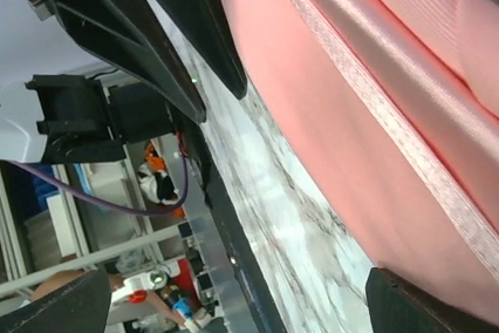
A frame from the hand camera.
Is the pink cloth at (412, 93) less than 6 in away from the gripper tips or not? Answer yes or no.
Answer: Yes
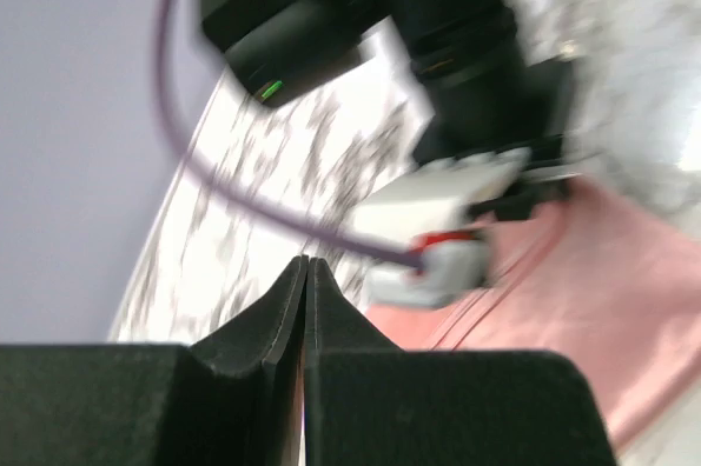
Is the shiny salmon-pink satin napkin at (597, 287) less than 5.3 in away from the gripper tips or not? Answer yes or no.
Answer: No
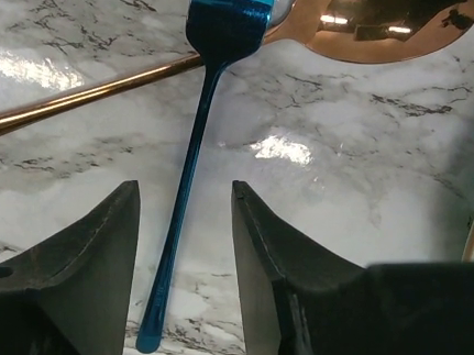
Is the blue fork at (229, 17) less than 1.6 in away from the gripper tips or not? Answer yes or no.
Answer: No
